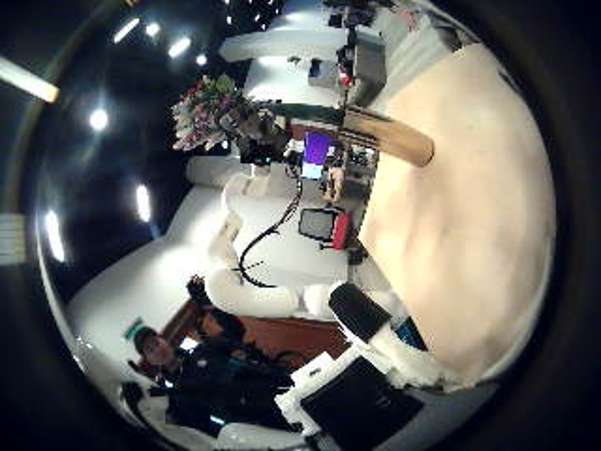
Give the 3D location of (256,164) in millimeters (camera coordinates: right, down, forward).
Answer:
(-137, -197, 454)

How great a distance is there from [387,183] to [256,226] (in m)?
2.08

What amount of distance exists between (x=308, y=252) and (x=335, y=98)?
3.84m

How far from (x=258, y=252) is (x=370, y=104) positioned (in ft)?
11.49

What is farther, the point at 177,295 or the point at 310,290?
the point at 177,295

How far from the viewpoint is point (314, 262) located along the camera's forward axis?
221.9 cm

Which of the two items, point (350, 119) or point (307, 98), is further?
point (307, 98)

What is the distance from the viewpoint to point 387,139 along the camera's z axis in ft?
0.94

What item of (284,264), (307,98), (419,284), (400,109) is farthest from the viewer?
(307,98)

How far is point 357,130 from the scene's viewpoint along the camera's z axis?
29.8cm

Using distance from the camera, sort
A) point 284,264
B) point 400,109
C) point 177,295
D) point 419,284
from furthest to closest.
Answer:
point 284,264 → point 177,295 → point 400,109 → point 419,284

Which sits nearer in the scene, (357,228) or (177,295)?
(177,295)

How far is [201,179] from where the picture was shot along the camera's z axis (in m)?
2.44

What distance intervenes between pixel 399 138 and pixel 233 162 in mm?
2614

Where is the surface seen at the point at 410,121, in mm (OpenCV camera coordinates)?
(422, -377, 358)

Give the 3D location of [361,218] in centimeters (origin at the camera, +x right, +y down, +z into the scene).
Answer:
(112.8, -6.1, 235.0)

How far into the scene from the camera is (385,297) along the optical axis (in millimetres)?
362

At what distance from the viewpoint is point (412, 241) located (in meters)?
0.34

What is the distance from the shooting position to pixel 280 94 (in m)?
2.86

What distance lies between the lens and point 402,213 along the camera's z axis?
0.41 metres

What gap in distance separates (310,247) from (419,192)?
206.3cm

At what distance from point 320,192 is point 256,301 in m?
2.34

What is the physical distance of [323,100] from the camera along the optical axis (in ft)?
9.54
